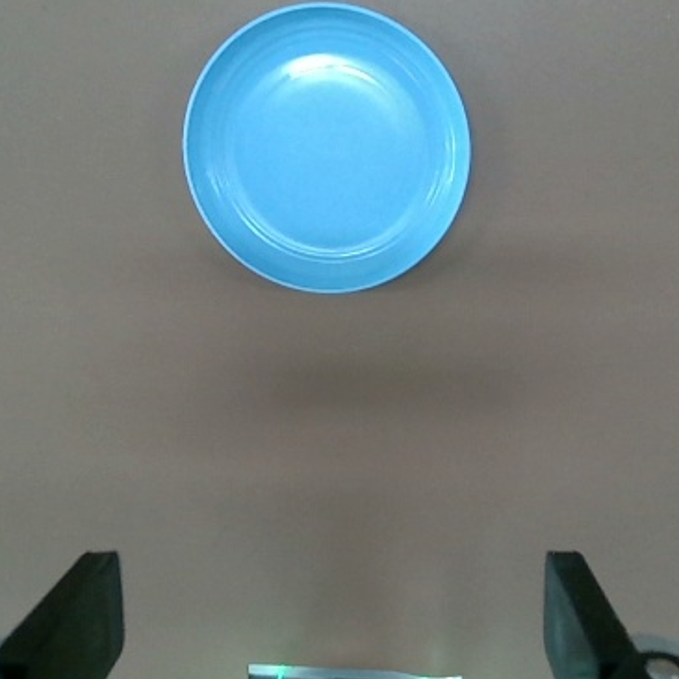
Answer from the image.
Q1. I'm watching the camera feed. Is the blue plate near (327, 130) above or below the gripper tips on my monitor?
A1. above

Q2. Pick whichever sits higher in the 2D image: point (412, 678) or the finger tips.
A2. the finger tips

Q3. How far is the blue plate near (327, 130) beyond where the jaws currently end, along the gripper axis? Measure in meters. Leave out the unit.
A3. 0.357

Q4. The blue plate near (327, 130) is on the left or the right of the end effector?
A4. left

